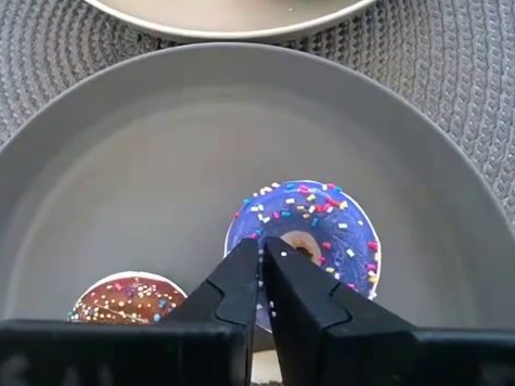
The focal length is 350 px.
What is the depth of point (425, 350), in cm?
3.4
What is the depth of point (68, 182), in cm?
13.7
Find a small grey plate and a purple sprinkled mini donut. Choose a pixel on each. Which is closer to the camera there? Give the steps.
Small grey plate: at (34, 213), depth ≈ 13.5 cm
Purple sprinkled mini donut: at (326, 230), depth ≈ 10.7 cm
Depths: 10.7 < 13.5
Closer to the camera: purple sprinkled mini donut
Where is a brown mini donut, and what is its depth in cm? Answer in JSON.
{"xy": [126, 299], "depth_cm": 11.5}
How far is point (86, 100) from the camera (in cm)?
12.8
